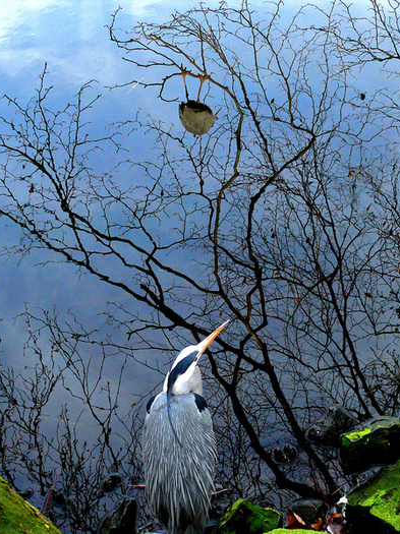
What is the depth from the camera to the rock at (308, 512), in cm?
238.1
